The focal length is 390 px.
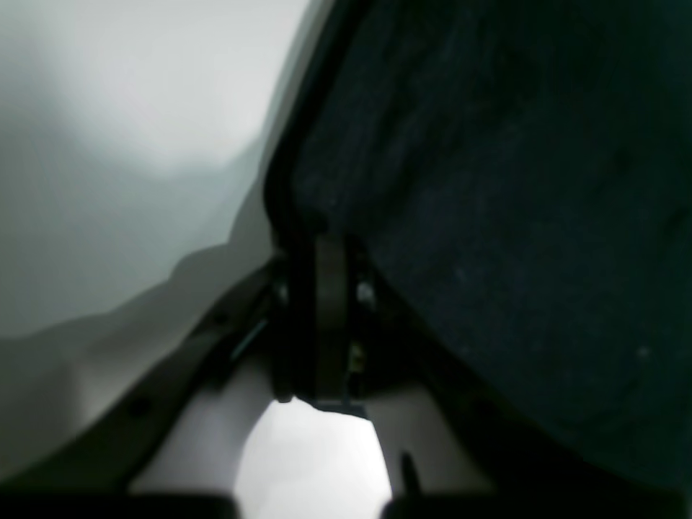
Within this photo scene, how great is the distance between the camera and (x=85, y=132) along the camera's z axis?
0.095 meters

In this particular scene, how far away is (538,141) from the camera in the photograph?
13.9cm

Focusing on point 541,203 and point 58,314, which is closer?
point 58,314

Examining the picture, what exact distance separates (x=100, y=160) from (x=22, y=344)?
0.051 meters

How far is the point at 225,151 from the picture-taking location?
0.355 ft

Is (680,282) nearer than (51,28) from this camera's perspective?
No

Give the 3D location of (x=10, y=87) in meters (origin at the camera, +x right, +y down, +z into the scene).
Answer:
(-0.082, -0.042, 0.089)

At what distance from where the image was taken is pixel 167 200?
103mm

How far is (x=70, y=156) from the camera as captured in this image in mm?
94

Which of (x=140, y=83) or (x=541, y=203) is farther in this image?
(x=541, y=203)

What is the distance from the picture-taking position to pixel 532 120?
137 mm

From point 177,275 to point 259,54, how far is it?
67 mm

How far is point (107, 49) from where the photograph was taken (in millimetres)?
96

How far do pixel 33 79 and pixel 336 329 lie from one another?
0.319 ft

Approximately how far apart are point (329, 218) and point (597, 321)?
11.4cm

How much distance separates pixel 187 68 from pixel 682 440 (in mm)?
228

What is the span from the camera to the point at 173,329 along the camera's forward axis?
10.6 cm

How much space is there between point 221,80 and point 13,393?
0.326 feet

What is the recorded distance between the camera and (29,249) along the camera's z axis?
92mm

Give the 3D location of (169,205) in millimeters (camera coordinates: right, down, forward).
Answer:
(-48, -15, 103)

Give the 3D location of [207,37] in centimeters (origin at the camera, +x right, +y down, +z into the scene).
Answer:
(-3.8, -6.1, 10.5)
